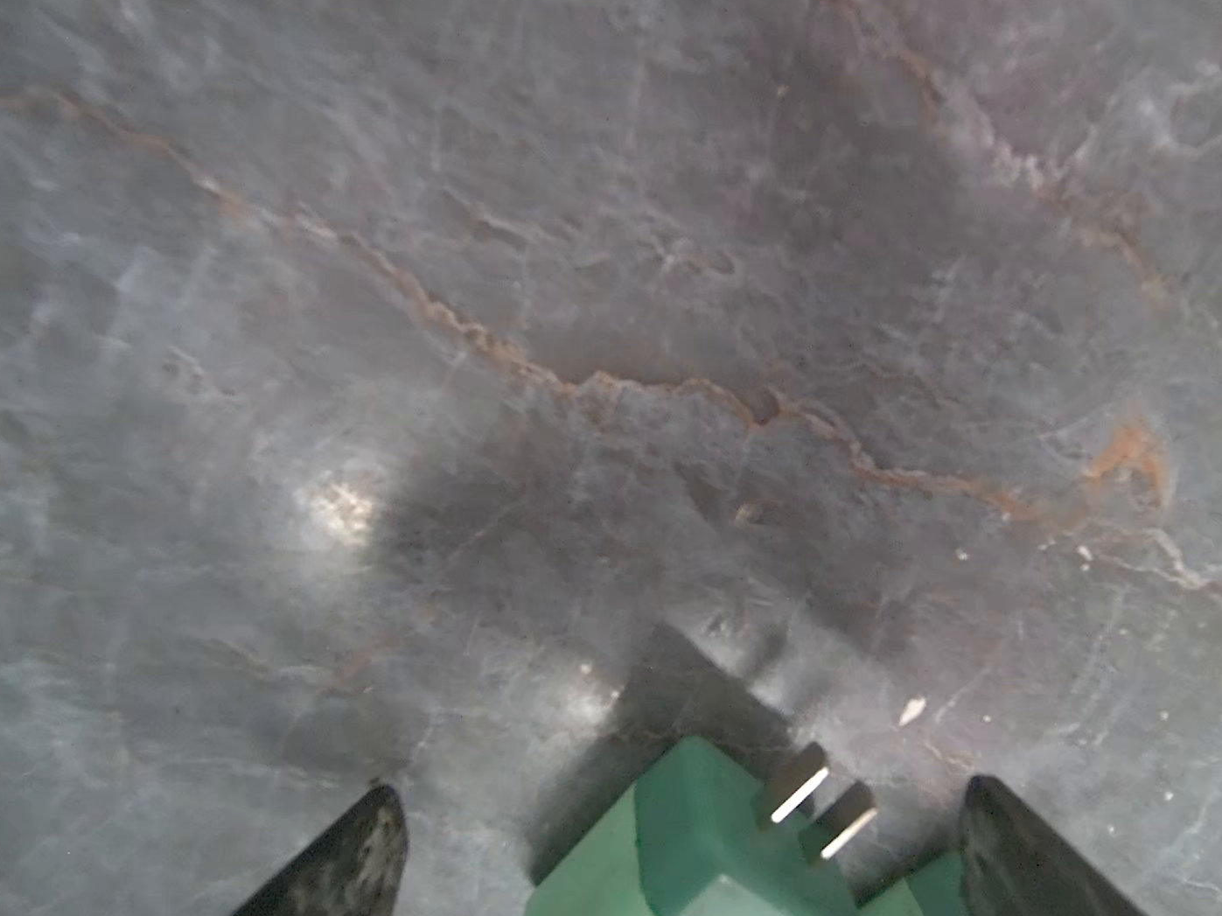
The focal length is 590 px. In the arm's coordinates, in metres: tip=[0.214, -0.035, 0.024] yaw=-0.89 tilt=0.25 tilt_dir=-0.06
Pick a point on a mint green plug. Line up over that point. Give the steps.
Mint green plug: pixel (671, 904)
Going straight down, the gripper lands at: (670, 839)
Error right in the picture ≈ -0.002 m
Error up in the picture ≈ -0.002 m
Picture right, in the arm's axes = (cos(yaw), sin(yaw)) = (cos(-0.89), sin(-0.89)) = (0.629, -0.777)
Picture up, in the arm's axes = (-sin(yaw), cos(yaw)) = (0.777, 0.629)
Move = error right × picture right + error up × picture up = -0.002 × (0.629, -0.777) + (-0.002) × (0.777, 0.629) = (-0.003, 0.000) m
New position = tip + move = (0.214, -0.035) + (-0.003, 0.000) = (0.211, -0.035) m
Length of the move = √((-0.003)² + 0.000²) = 0.003 m
Lined up already (within 0.02 m)? 0.003 < 0.02, so yes
